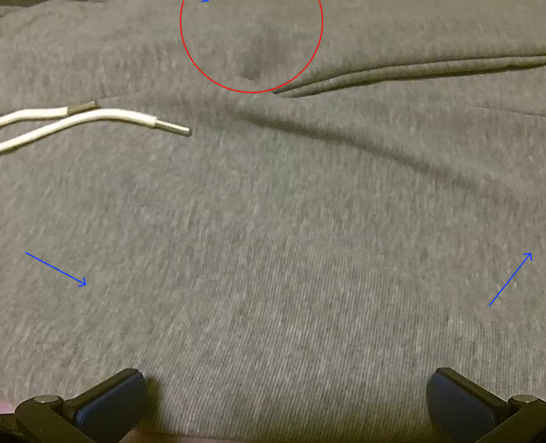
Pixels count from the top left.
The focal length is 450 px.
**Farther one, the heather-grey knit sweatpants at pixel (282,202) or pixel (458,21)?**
Pixel (458,21).

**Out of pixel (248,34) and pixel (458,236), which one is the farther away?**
Pixel (248,34).

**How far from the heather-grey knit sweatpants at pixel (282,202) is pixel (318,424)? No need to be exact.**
10 centimeters.

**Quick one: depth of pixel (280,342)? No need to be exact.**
15 centimeters.

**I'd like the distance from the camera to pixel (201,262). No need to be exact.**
18 centimeters.

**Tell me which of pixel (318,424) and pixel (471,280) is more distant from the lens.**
Pixel (471,280).

